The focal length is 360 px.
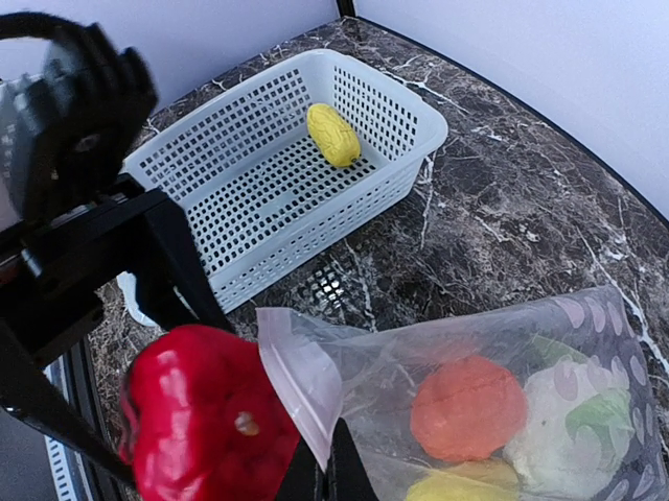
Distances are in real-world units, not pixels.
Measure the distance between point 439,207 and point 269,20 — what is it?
1.985 feet

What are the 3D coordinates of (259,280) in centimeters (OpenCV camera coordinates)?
(-6.3, 2.8, 34.5)

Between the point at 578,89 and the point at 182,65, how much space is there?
28.69 inches

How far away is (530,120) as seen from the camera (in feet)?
1.41

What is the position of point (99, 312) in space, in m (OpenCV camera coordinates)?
(-0.107, 0.029, 0.146)

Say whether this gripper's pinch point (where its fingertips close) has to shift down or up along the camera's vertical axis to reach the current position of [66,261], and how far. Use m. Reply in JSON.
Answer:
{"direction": "up", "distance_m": 0.048}

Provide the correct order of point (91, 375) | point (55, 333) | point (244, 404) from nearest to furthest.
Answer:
point (244, 404), point (55, 333), point (91, 375)

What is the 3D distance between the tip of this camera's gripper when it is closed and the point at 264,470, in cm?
2.4

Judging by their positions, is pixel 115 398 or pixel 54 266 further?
pixel 115 398

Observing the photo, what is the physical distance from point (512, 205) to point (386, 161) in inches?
6.33

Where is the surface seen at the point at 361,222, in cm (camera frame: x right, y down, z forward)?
(4.0, -3.1, 38.7)

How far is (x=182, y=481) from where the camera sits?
81 mm

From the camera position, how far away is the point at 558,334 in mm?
243

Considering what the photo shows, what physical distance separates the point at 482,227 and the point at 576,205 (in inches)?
5.09

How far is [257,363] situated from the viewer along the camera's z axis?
11.2cm

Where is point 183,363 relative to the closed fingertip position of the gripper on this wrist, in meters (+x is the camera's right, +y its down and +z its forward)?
(-0.041, -0.019, 0.001)

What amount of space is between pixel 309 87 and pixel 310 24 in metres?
0.41

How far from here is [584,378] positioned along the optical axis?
0.702 feet

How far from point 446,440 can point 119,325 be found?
0.40 meters

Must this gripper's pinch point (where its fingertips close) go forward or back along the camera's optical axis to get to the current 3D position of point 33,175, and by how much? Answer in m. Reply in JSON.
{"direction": "back", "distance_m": 0.023}

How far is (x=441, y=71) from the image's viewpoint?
52.3 centimetres

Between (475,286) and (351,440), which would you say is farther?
(475,286)

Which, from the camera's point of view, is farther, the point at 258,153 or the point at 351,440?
the point at 258,153

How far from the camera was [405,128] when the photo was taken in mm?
367

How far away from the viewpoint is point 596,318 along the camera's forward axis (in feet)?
0.84

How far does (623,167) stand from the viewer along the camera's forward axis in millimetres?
355

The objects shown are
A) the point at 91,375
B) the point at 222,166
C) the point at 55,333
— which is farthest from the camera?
the point at 222,166
